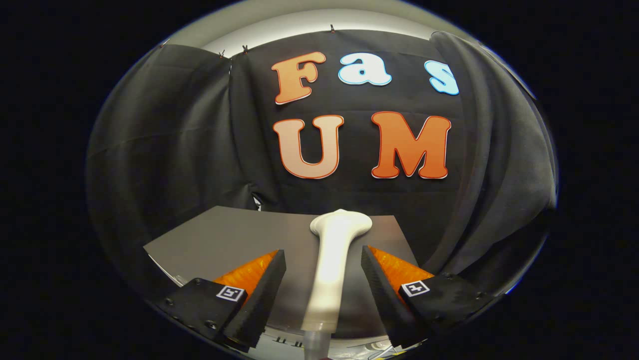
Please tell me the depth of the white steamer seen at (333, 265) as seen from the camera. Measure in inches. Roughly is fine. Roughly 7 in.
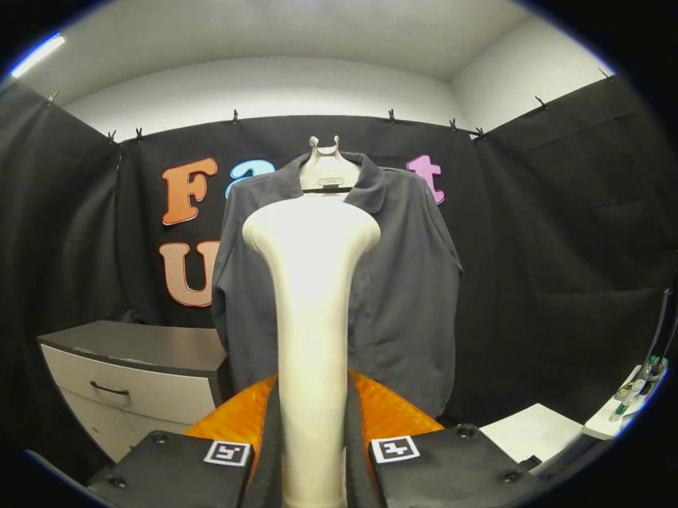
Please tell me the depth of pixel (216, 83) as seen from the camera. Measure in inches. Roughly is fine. Roughly 48 in.
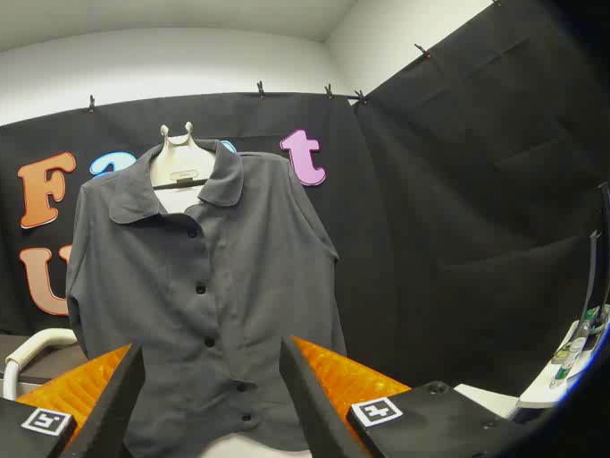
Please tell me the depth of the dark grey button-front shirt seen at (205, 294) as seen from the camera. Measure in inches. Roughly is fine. Roughly 17 in.
